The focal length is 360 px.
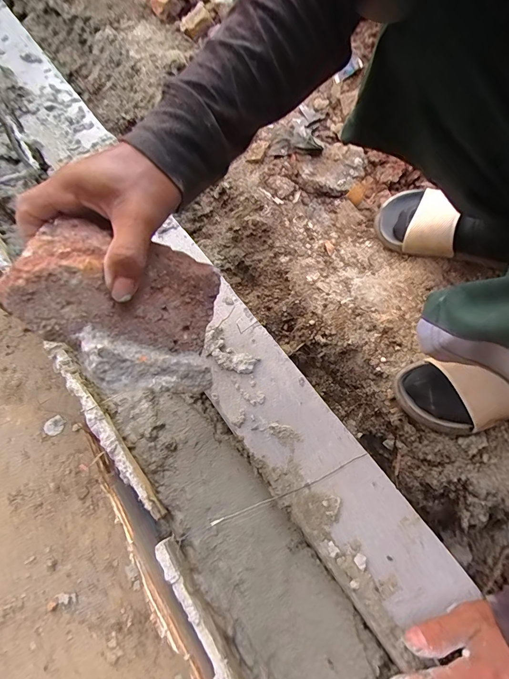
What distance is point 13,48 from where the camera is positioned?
2.040 ft

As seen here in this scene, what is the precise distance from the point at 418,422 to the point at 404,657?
24.9cm

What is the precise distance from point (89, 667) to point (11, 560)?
152 mm

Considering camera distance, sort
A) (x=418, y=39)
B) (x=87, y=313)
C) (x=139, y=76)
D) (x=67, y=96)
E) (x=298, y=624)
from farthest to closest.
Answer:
(x=139, y=76) → (x=67, y=96) → (x=298, y=624) → (x=418, y=39) → (x=87, y=313)

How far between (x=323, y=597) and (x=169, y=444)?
0.218 metres

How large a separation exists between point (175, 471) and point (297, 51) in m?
0.400

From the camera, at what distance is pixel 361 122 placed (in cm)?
35.7

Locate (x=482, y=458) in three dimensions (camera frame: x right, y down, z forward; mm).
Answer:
(303, 158, 473)

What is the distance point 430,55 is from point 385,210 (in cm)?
30.0

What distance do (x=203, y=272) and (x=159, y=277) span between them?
0.040 metres

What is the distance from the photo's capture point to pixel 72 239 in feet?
0.764

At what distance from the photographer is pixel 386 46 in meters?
0.314

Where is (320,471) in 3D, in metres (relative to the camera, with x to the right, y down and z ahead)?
(0.067, 0.133, 0.360)

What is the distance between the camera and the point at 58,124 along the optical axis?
537 millimetres

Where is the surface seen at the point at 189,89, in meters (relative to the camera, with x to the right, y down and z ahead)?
(-0.043, -0.167, 0.238)

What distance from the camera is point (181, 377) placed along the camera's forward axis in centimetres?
26.5

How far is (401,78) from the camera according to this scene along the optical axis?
12.80 inches

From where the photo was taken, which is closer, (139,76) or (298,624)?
(298,624)

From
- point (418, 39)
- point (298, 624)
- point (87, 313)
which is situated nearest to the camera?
point (87, 313)

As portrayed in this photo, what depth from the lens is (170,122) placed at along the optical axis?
23.4cm

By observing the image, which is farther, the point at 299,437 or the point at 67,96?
the point at 67,96

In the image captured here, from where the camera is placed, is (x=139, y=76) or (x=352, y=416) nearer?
(x=352, y=416)

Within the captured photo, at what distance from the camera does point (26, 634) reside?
1.321 ft
